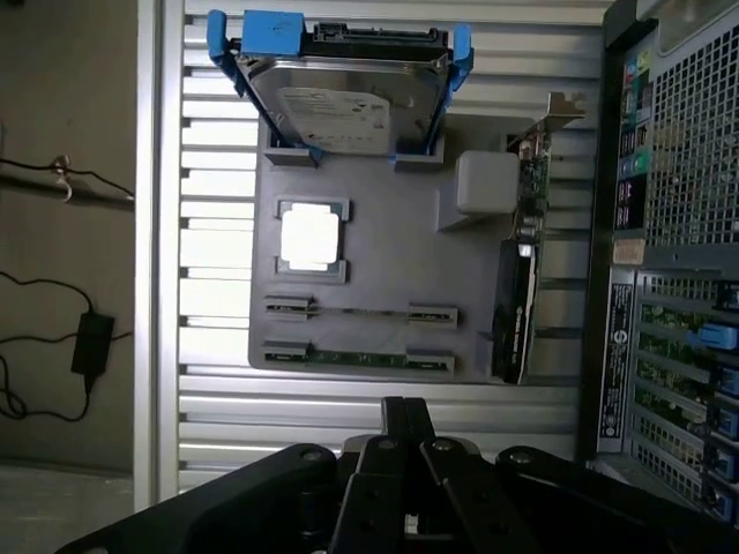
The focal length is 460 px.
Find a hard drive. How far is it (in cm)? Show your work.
Position in the image: (337, 89)
Edges: (229, 76), (451, 93)
Size in the image = sqrt((451 - 229)^2 + (93 - 76)^2) = 223 px
Actual size: about 11.1 cm
Depth = focal length * actual size / size in the image = 460 * 11.1 / 223 = 22.9 cm
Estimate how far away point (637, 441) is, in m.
0.33
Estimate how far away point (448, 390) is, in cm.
36.3
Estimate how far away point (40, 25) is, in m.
1.17
